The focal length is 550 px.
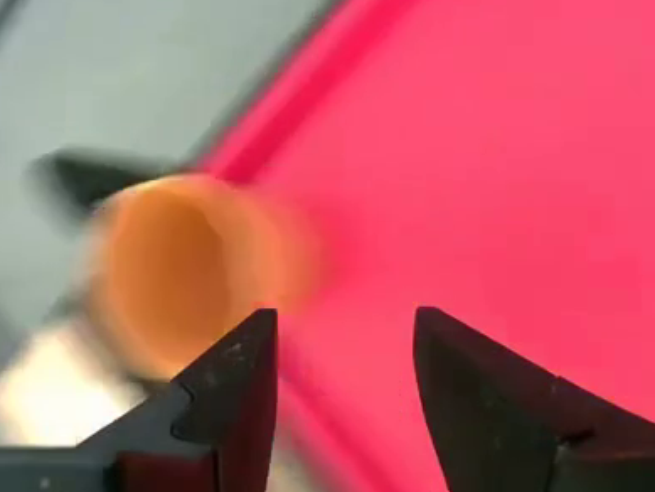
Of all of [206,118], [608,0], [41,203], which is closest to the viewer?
[608,0]

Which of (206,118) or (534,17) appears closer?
(534,17)

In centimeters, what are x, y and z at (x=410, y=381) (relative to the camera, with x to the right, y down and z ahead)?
(4.1, 6.9, 27.9)

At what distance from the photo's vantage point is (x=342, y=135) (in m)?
0.285

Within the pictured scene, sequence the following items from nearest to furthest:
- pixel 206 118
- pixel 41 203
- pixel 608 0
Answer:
pixel 608 0 → pixel 206 118 → pixel 41 203

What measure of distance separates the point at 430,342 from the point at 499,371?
0.019 meters

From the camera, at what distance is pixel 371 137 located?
0.920 ft

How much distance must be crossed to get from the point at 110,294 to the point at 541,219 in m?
0.193

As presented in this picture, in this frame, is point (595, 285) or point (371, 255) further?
point (371, 255)

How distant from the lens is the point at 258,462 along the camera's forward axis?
0.271 feet

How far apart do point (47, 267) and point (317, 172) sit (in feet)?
0.662

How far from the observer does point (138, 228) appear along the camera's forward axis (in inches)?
8.39

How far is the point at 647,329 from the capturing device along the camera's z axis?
249 millimetres

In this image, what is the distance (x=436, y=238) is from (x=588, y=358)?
87 mm

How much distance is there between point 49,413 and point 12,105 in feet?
0.686

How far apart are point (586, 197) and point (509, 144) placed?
0.042m

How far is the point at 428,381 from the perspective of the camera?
3.86 inches

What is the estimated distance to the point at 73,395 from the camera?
0.336 m

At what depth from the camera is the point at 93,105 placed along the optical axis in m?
0.336

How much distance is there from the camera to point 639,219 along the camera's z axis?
0.248 metres

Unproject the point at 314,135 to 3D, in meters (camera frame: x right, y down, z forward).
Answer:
(-0.008, -0.058, 0.289)

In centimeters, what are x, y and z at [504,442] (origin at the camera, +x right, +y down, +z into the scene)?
(2.2, 2.5, 7.1)

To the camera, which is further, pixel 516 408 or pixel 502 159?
pixel 502 159
